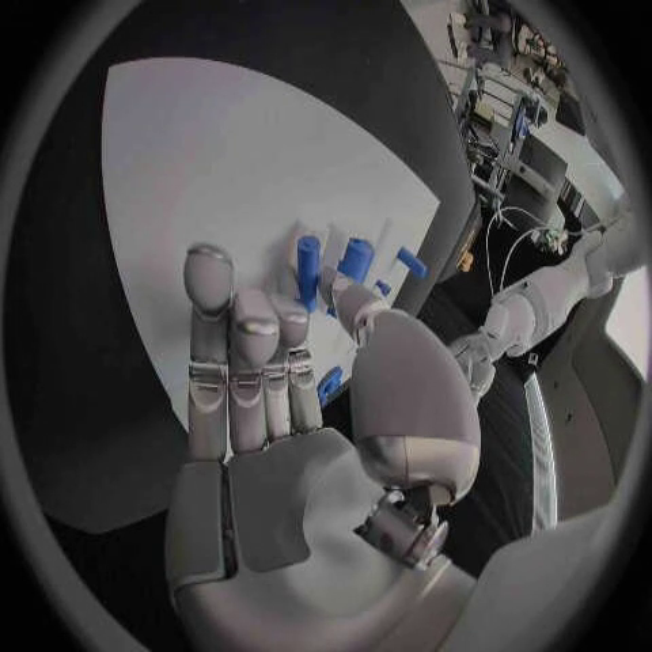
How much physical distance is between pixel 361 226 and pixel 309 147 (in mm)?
86

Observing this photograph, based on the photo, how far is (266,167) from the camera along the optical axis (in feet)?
0.280

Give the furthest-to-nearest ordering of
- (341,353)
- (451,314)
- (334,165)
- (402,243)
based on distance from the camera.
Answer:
(451,314) → (341,353) → (402,243) → (334,165)

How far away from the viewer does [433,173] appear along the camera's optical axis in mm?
195

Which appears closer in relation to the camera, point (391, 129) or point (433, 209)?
point (391, 129)

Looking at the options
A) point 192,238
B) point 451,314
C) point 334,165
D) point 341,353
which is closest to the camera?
point 192,238

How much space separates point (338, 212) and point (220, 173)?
0.092 m

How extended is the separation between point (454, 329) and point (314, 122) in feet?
7.636

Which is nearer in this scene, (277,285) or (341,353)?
(277,285)

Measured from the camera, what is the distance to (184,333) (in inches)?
4.20

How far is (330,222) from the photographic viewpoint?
5.44 inches

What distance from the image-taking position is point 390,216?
7.18 inches

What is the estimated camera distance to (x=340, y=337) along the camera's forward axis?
0.277 meters

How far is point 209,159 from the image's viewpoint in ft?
0.213

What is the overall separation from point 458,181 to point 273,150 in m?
0.387

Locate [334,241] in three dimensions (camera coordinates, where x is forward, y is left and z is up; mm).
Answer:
(153, -12, 59)

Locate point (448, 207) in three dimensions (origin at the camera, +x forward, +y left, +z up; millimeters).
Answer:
(298, -268, 199)

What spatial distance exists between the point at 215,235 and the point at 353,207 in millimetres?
110

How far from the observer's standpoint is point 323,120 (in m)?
0.085

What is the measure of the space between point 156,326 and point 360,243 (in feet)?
0.507

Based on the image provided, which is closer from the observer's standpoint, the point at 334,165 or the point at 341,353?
the point at 334,165

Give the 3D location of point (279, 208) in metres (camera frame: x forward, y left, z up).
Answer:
(0.105, 0.026, 0.059)

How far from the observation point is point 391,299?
1.102 feet
